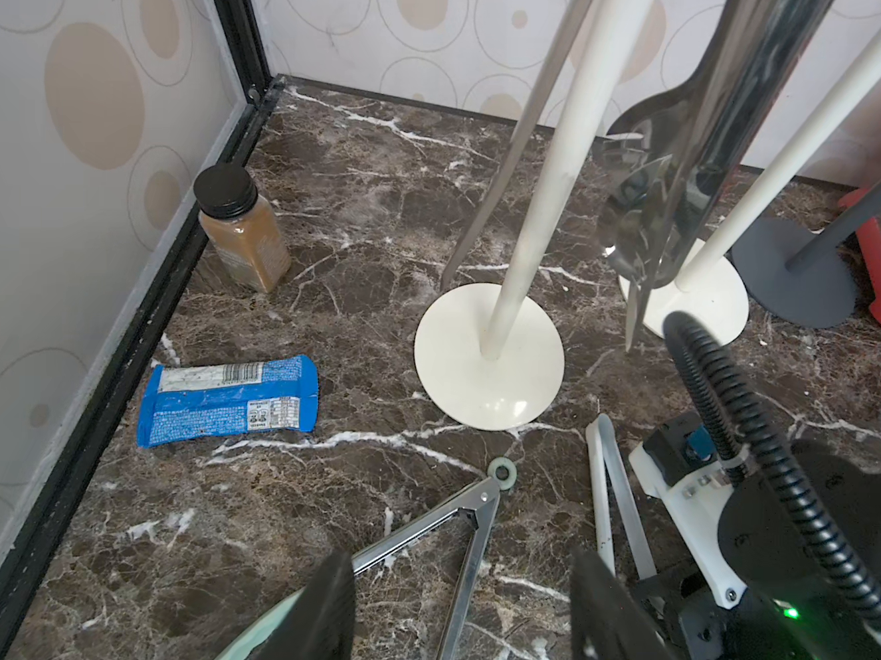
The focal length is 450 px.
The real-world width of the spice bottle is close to 0.053 metres.
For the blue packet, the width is 0.053 metres.
